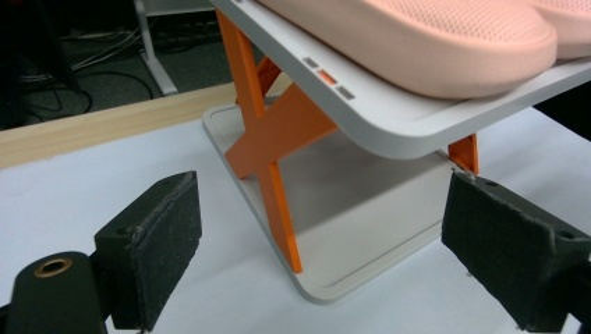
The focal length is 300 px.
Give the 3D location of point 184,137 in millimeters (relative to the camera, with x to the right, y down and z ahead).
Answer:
(-127, -35, 346)

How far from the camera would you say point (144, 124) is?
0.38 metres

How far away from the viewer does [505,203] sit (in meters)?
0.07

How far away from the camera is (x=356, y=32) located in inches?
5.50

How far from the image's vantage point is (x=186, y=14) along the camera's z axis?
1.98m

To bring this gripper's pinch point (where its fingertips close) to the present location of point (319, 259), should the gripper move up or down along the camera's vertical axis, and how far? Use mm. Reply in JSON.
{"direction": "down", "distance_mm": 70}

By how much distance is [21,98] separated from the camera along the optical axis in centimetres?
131.4

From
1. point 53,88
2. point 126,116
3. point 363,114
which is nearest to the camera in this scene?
point 363,114

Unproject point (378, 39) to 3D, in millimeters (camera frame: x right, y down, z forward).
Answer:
(37, -57, 133)

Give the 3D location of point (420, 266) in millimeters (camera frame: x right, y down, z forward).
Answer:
(111, 89, 269)

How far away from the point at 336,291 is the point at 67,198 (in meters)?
0.25

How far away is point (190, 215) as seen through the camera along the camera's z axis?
0.08 metres

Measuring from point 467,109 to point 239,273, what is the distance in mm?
201

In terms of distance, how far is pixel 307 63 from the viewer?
0.476 feet

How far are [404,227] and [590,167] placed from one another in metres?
0.31

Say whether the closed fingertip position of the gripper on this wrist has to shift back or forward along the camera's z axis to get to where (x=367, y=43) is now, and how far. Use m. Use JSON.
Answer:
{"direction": "forward", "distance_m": 0.024}

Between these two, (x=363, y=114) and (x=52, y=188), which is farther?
(x=52, y=188)

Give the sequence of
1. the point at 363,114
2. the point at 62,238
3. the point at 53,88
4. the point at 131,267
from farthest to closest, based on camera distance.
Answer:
the point at 53,88
the point at 62,238
the point at 363,114
the point at 131,267

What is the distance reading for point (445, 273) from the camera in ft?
0.88

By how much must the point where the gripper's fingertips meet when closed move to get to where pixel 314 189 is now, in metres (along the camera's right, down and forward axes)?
(0.009, 0.015, 0.191)

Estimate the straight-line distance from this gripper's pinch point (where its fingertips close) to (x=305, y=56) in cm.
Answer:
6.8

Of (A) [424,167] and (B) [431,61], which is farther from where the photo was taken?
(A) [424,167]

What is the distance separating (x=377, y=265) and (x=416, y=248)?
4.4cm

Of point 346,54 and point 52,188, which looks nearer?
point 346,54

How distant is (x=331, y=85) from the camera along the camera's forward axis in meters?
0.13

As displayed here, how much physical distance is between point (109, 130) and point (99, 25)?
191.7 cm
